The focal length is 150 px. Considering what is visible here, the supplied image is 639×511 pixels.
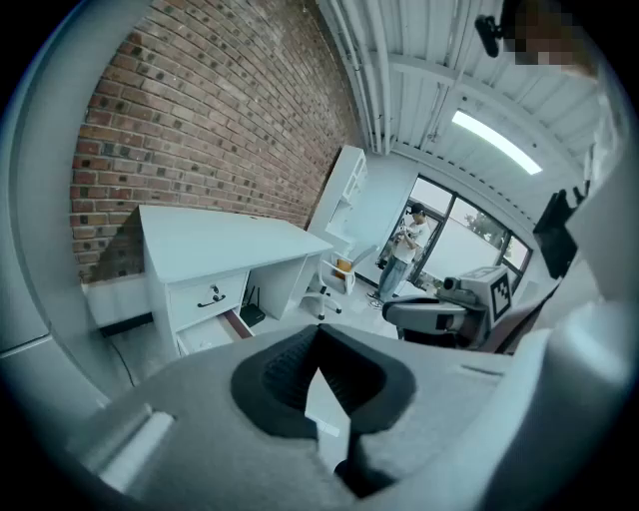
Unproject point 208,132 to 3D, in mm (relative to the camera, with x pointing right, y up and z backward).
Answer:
(-573, 635, -545)

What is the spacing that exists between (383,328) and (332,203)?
1.72 metres

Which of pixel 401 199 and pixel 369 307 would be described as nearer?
pixel 369 307

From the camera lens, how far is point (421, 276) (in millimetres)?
2911

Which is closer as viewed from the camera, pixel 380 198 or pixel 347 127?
pixel 347 127

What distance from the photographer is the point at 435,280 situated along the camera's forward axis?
2807 millimetres

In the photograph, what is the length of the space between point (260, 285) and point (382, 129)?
9.687 feet

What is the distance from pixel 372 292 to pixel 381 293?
1.006 ft

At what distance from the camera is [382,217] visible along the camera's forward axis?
2813mm

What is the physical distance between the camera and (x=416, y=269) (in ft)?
9.63

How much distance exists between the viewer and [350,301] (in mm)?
2018

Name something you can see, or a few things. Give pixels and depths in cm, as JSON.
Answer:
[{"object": "open drawer", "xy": [212, 335], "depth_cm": 57.4}, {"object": "person", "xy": [405, 250], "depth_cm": 186.1}]

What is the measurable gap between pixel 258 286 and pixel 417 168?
11.384 ft

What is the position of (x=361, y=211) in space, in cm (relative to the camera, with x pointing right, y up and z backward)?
(86.7, 87.8, -291.6)

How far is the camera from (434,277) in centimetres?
281.8

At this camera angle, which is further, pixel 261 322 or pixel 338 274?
pixel 338 274

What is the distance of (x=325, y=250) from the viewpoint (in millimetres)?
1167

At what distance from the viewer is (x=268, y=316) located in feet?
3.99
